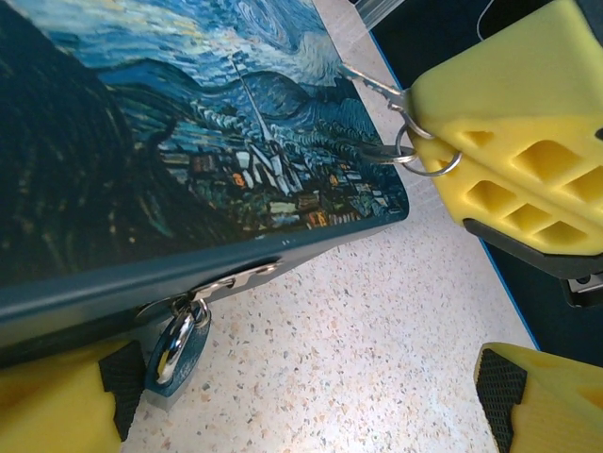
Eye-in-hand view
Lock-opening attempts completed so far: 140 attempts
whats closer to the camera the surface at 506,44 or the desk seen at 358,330 surface at 506,44
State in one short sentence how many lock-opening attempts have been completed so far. So far, 140 attempts have been completed.
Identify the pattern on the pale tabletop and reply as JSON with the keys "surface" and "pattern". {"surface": "tabletop", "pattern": "speckled"}
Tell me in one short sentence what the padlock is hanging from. The padlock is hanging from the metal hasp on the side of the box.
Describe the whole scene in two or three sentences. A dark blue-green box with a swirling painted landscape on its lid sits on a pale surface, with a padlock on its side. Yellow gripper fingers with black parts reach in from the edges, and keys on a metal ring are at the upper right finger.
